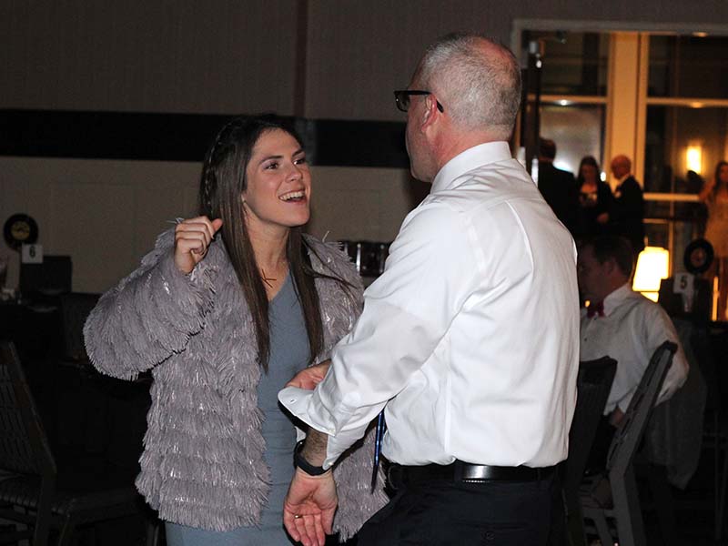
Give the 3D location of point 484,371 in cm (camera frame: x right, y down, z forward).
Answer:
(21, 17, 195)

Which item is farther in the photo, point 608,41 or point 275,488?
point 608,41

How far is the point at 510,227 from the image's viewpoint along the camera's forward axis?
1966 mm

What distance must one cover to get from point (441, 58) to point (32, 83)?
8.16 meters

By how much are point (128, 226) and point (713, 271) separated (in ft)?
20.0

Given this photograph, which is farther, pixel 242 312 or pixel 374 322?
pixel 242 312

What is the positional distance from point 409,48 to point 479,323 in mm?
7620

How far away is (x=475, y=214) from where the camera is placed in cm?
194

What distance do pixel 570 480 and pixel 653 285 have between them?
6.49 metres

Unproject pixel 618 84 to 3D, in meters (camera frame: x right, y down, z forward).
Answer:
(3.08, -2.29, 13.83)

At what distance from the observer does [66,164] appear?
9.72 metres

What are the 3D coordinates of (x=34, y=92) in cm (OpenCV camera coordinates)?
(-276, -151, 963)

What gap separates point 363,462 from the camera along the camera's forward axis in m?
2.51

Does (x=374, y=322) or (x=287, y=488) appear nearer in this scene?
(x=374, y=322)

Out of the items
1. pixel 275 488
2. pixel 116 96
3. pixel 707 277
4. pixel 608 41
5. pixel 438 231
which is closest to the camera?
pixel 438 231

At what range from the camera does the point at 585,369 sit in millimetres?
3796

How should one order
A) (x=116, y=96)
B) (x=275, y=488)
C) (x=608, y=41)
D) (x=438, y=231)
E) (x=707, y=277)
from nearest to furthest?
(x=438, y=231) → (x=275, y=488) → (x=116, y=96) → (x=707, y=277) → (x=608, y=41)

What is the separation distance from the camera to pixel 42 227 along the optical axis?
9.66m

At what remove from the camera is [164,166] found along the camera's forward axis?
956cm

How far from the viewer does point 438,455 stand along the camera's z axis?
1982mm

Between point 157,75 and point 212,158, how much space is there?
7.14 m

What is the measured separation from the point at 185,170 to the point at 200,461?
7373mm

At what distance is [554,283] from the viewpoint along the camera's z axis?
6.65 feet
